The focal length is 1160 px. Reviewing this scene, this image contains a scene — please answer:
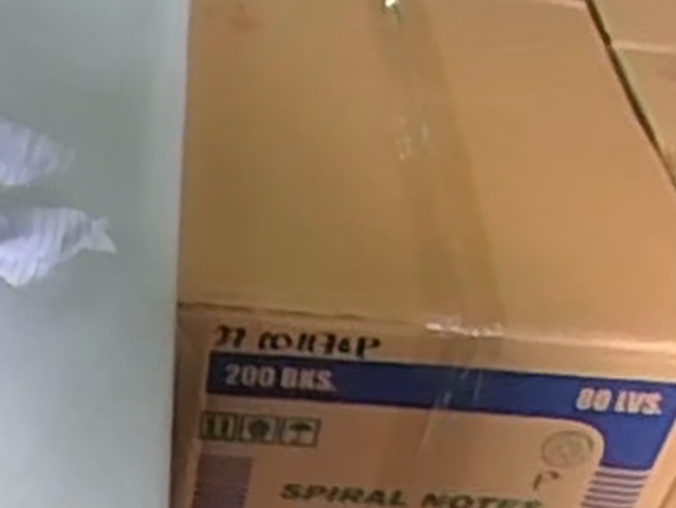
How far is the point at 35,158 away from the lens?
0.530 m

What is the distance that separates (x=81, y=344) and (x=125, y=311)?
3.2cm

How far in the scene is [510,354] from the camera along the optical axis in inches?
26.64

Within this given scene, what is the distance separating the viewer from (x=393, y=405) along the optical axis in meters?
0.694

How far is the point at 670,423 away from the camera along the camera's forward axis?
0.717 meters

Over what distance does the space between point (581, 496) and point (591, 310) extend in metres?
0.138

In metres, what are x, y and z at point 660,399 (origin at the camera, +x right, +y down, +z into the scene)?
(0.187, 0.085, 0.703)

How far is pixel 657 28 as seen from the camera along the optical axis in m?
0.958

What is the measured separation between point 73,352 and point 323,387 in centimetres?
18.3

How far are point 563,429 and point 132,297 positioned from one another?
0.938 ft

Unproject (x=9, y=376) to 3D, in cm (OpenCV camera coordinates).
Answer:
(-15.1, 5.7, 52.5)

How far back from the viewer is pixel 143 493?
50.0cm

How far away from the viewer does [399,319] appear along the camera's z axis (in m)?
0.660

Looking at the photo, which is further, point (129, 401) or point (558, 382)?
point (558, 382)

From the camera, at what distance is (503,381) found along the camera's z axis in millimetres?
687

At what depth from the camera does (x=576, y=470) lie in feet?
2.414

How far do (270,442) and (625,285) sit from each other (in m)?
0.231

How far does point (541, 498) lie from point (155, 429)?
0.316m

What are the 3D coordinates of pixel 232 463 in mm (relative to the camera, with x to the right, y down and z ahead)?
(-66, 130, 721)
